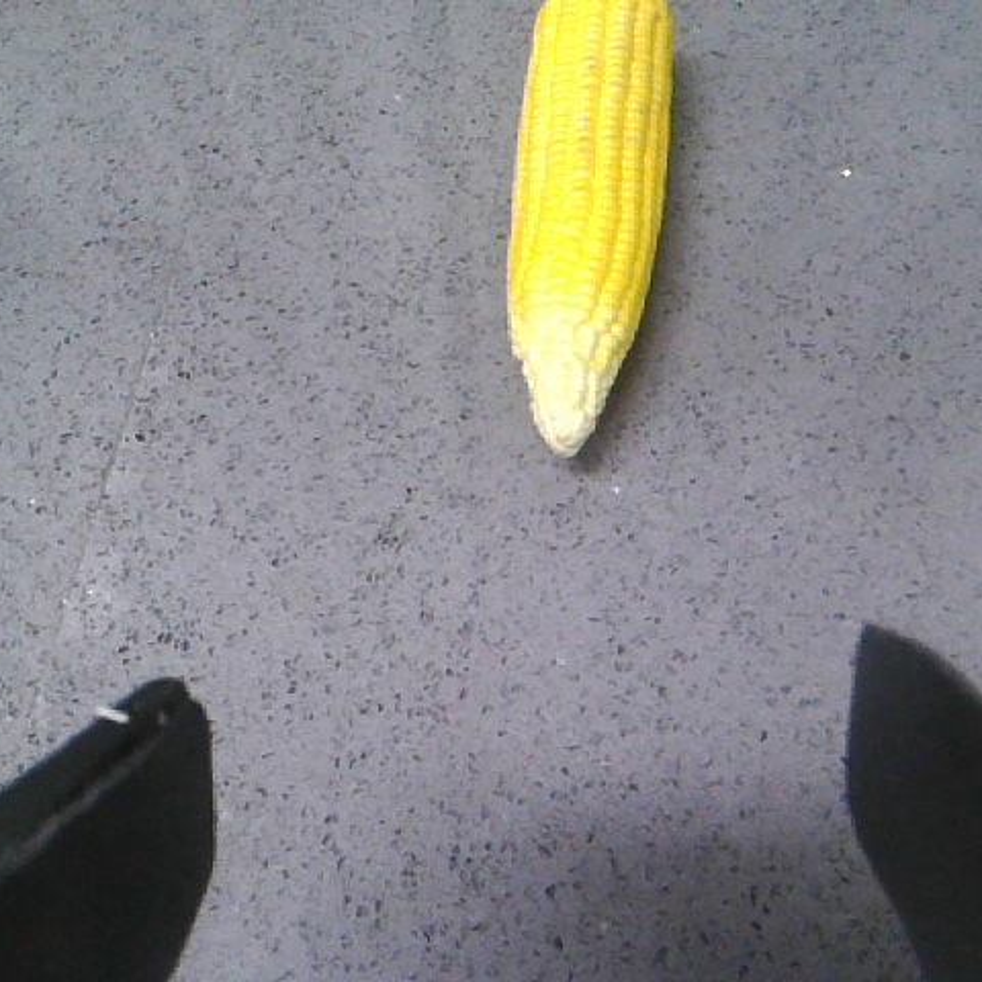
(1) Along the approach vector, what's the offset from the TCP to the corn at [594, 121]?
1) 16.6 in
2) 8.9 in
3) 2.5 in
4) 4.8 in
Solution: 2)
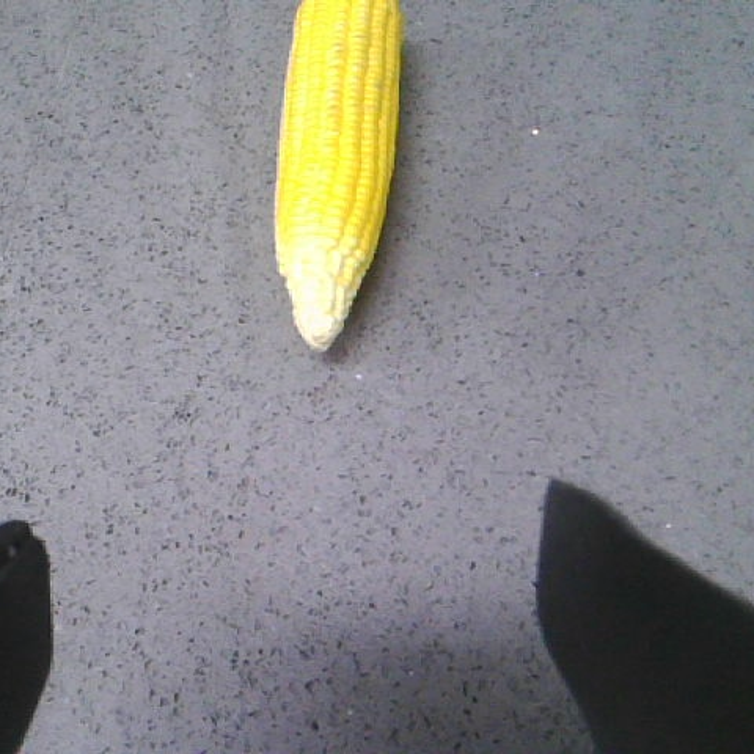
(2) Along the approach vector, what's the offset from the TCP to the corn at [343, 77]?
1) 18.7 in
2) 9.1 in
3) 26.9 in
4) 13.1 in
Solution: 2)
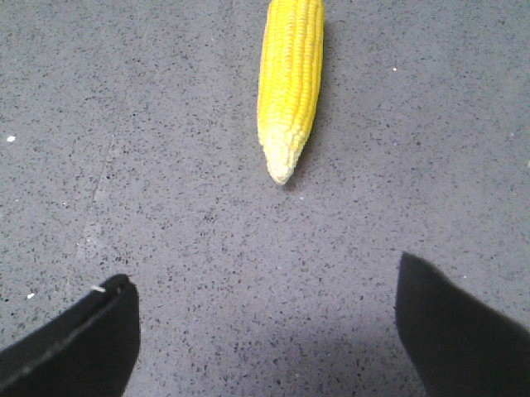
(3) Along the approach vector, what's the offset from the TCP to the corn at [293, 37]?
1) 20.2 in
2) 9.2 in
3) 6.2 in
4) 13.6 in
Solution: 2)
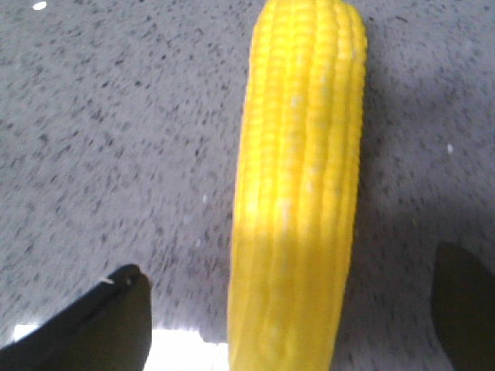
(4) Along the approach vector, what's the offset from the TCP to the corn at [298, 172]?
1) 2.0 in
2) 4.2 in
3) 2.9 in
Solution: 1)
